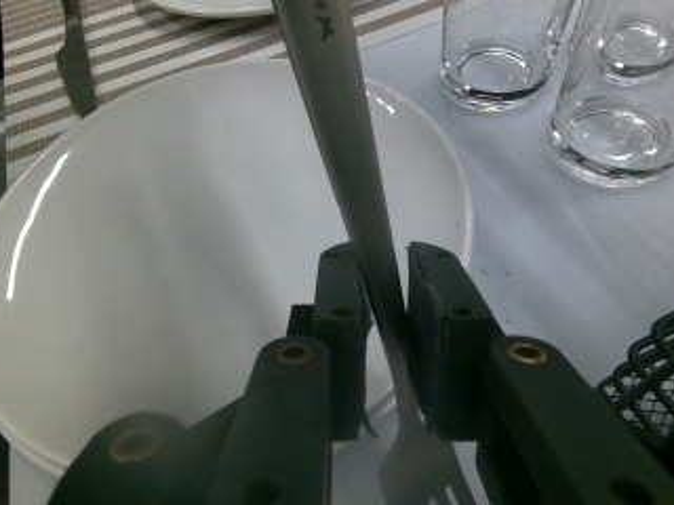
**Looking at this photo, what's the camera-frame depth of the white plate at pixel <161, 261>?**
approximately 19.6 centimeters

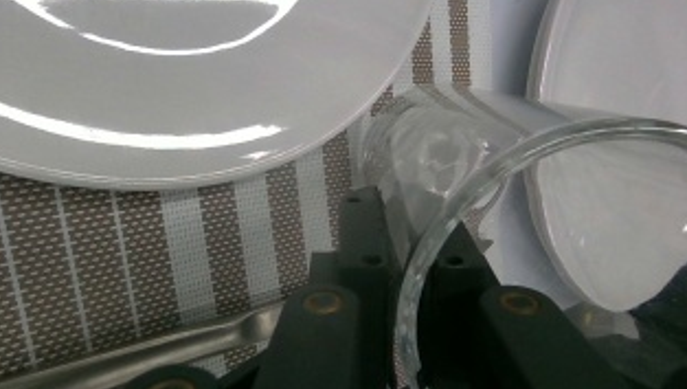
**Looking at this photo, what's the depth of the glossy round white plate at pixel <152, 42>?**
approximately 12.9 centimeters

